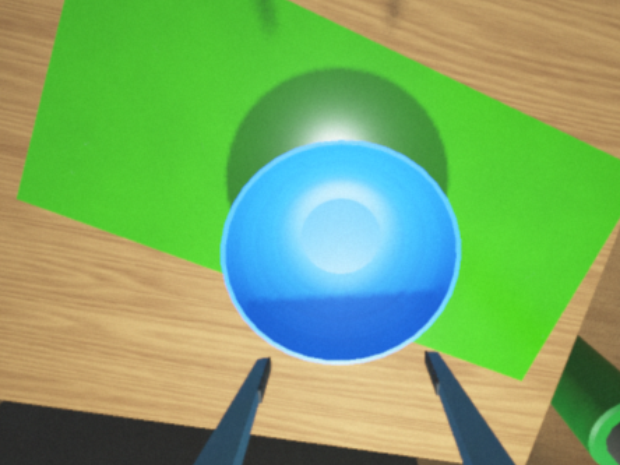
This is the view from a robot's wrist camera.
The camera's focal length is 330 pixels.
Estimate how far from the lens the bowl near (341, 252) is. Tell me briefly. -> 0.30 meters or so.
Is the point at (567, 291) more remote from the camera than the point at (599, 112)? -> Yes.
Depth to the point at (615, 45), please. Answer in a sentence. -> The depth is 0.23 meters.
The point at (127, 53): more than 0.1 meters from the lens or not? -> Yes.
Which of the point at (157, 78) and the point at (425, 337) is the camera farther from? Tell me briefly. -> Probably the point at (425, 337).
